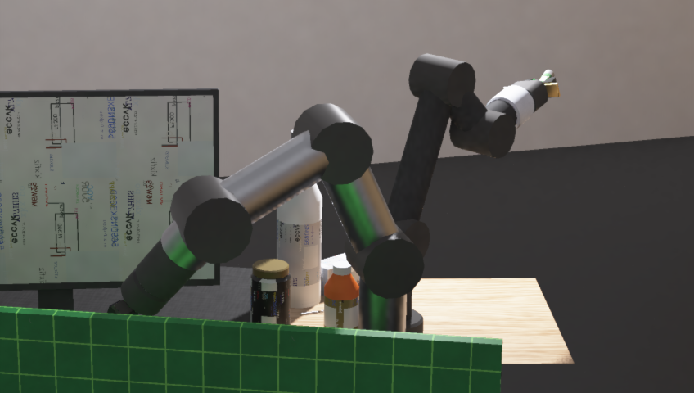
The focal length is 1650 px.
The picture puts the jar located at x=270, y=292 at a depth of 2.65 m.
In this image, the depth of the spot at pixel x=81, y=169 is roughly 2.54 m.
The bottle located at x=341, y=298 has a depth from the camera of 2.64 m.
Looking through the camera, the spot at pixel x=211, y=280 is about 2.62 m away.
Between the spot at pixel x=49, y=133 and the spot at pixel x=40, y=48, the greater distance from the camera belongs to the spot at pixel x=40, y=48.
The spot at pixel x=378, y=174 appears at a camera distance of 5.74 m.
In this photo, of the spot at pixel x=86, y=25 and the spot at pixel x=518, y=313, the more distant one is the spot at pixel x=86, y=25.
